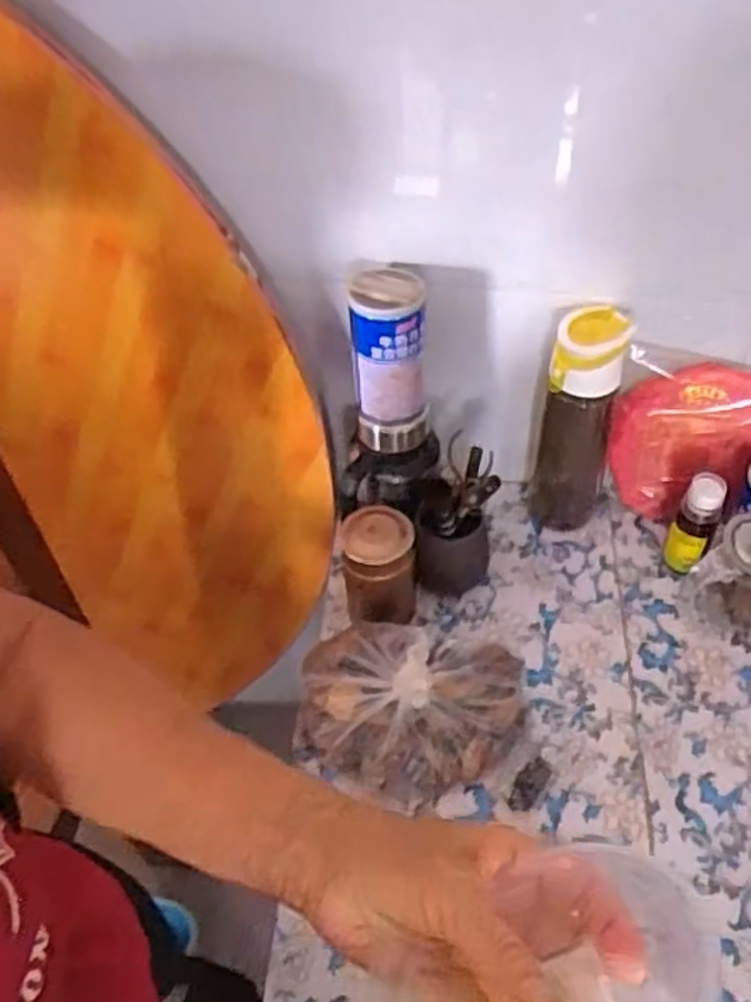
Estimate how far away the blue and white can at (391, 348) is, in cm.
78.3
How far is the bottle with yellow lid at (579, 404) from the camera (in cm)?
86.6
